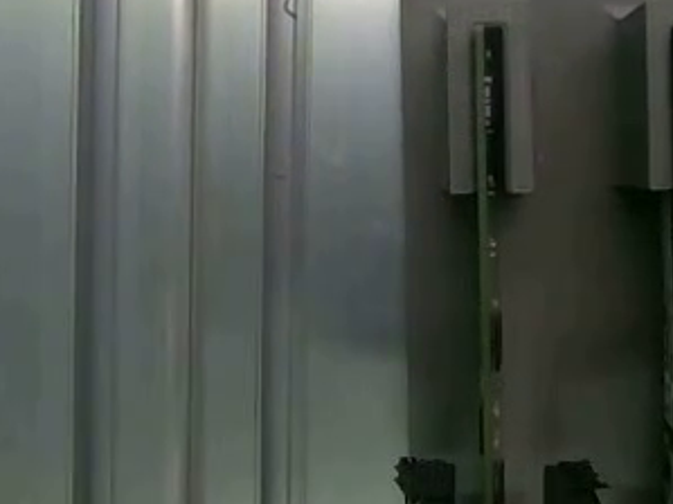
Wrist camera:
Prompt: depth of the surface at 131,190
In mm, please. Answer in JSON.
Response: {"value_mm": 192}

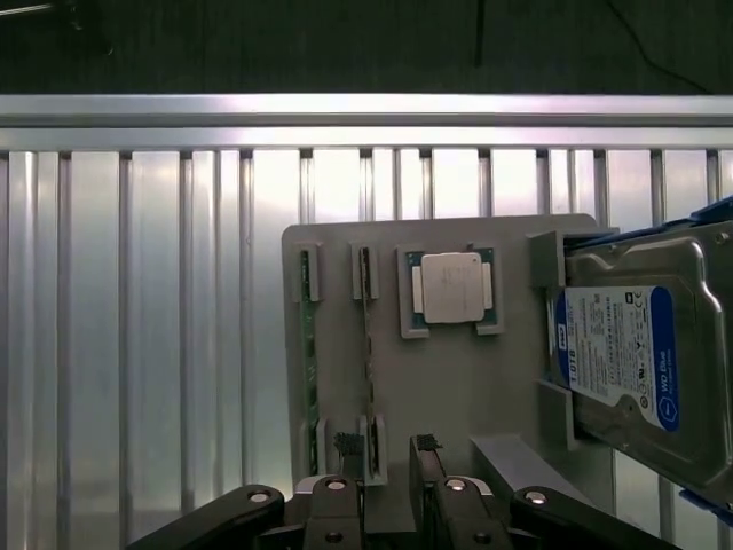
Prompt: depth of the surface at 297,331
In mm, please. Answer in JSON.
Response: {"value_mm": 288}

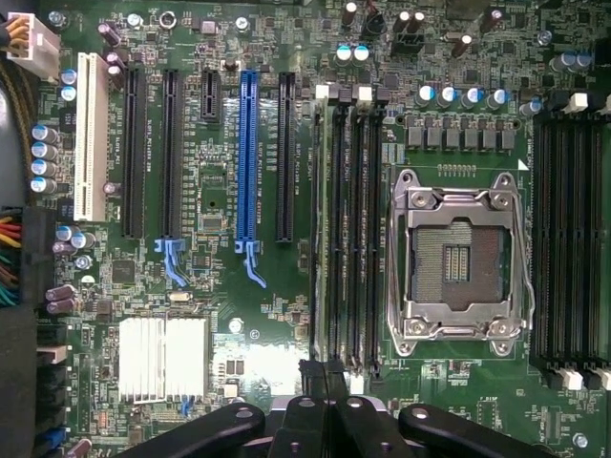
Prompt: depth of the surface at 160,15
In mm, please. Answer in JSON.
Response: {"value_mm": 208}

